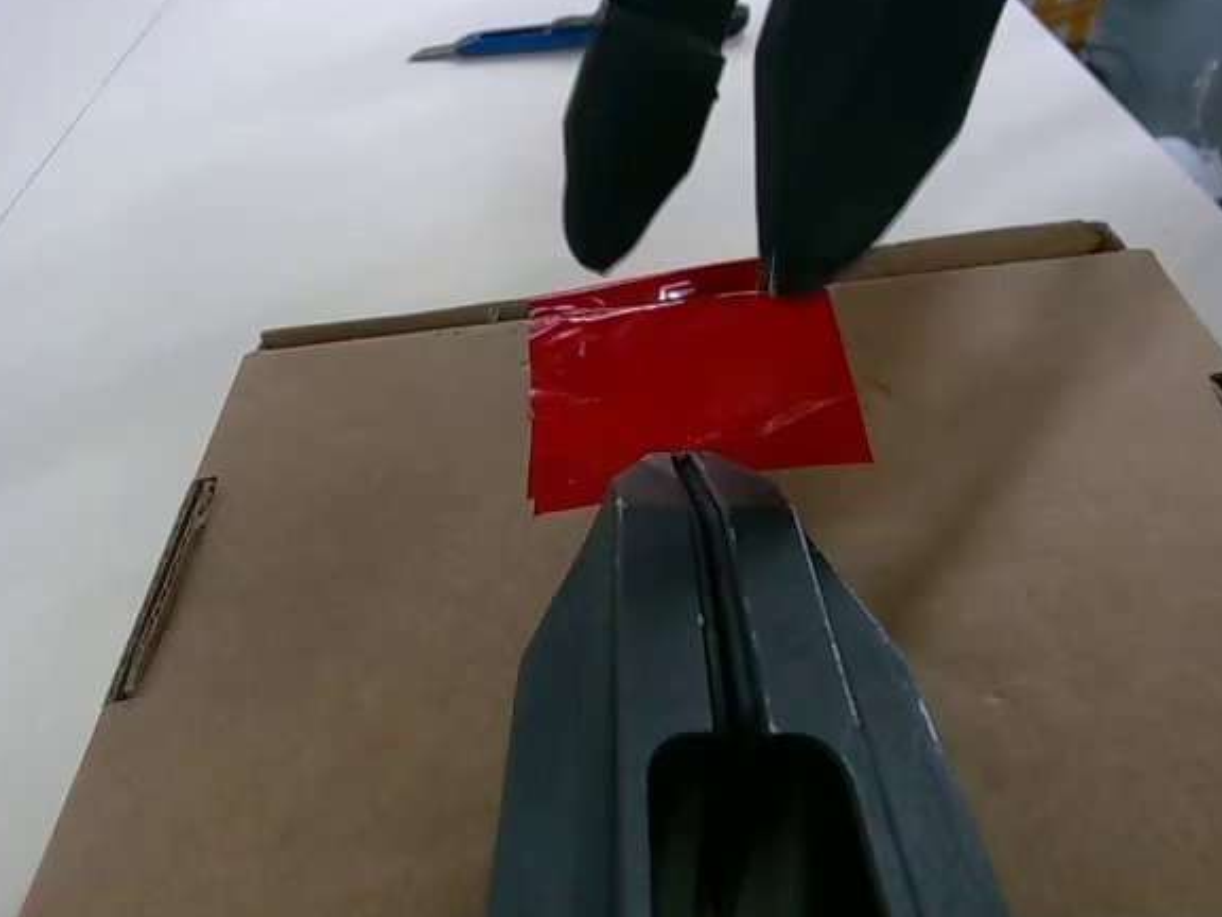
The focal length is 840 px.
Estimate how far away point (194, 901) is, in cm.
8.4
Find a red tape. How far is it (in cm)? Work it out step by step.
Pixel: (688, 372)
Opposite edges: (529, 405), (846, 354)
Apparent span = sqrt((846 - 529)^2 + (405 - 354)^2) = 321 px
Real span: about 4.6 cm
Distance = focal length * real span / apparent span = 840 * 4.6 / 321 = 12.0 cm
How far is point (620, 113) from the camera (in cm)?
15.0
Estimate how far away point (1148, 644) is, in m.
0.086
